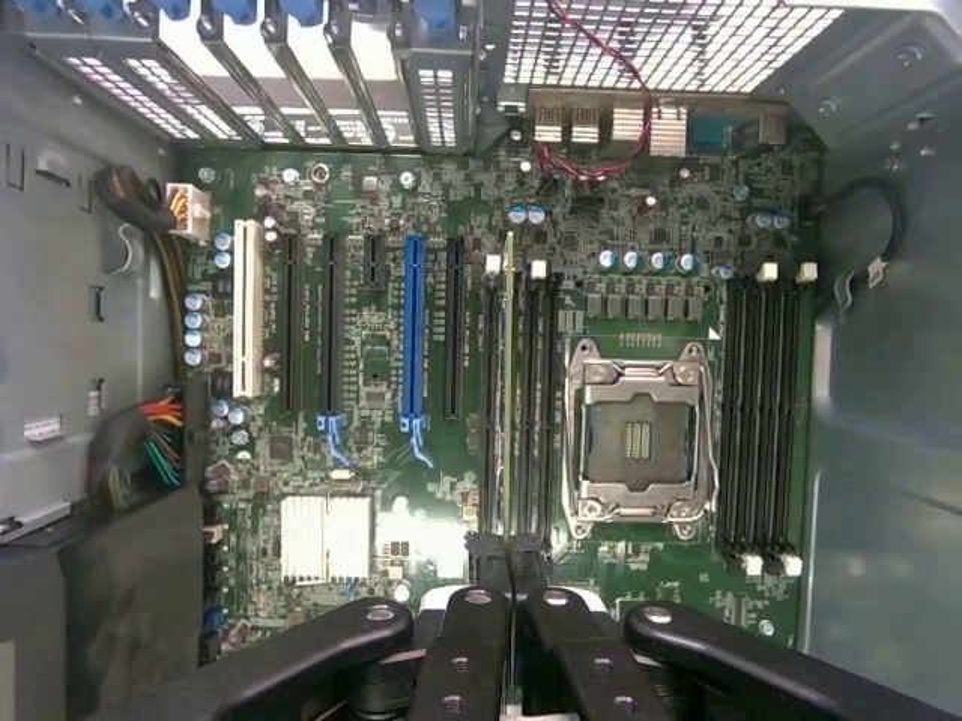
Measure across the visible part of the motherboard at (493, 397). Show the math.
Actual size: about 30.7 cm
Endpoints: (213, 404), (808, 390)
Apparent size = sqrt((808 - 213)^2 + (404 - 390)^2) = 595 px
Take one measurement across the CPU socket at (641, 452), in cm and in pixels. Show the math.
Actual size: about 8.3 cm
Endpoints: (641, 361), (641, 521)
Apparent size = 521 - 361 = 160 px
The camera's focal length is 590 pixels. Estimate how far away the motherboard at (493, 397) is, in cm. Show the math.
Depth = focal length * actual size / apparent size = 590 * 30.7 / 595 = 30.4 cm
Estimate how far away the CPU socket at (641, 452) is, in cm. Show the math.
Depth = focal length * actual size / apparent size = 590 * 8.3 / 160 = 30.6 cm
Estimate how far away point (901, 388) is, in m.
0.251
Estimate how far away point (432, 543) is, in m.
0.308
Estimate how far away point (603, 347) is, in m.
0.306
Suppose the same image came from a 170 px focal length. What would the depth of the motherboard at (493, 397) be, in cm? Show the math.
Depth = focal length * actual size / apparent size = 170 * 30.7 / 595 = 8.8 cm
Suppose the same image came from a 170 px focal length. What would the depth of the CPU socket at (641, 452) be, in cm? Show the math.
Depth = focal length * actual size / apparent size = 170 * 8.3 / 160 = 8.8 cm
